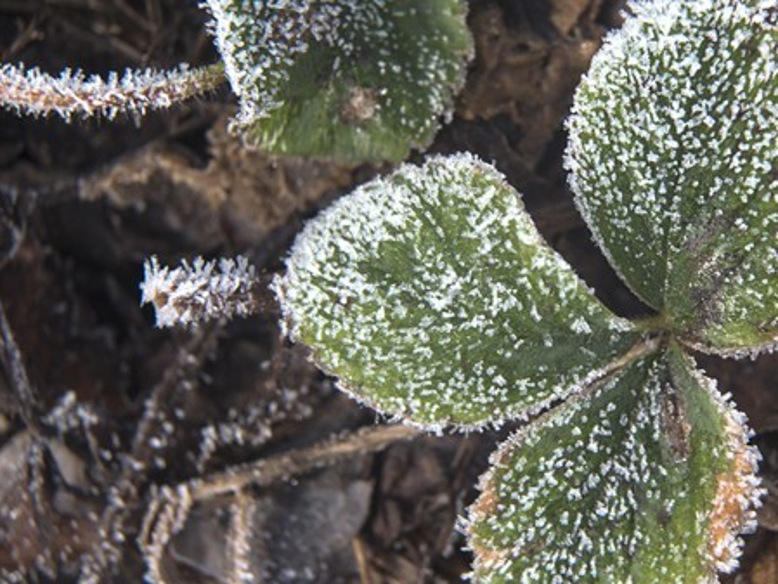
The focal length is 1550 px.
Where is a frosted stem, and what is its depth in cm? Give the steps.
Pixel: (300, 461)
Edge pixels: (189, 493), (418, 428)
Size in the image = √((418 − 189)² + (493 − 428)²) = 238 px
Physical size ≈ 3.0 cm
Depth = focal length × physical size ÷ size in the image = 1550 × 3.0 ÷ 238 = 19.5 cm
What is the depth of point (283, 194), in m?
0.19
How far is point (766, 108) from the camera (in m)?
0.15
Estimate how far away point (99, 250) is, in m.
0.20
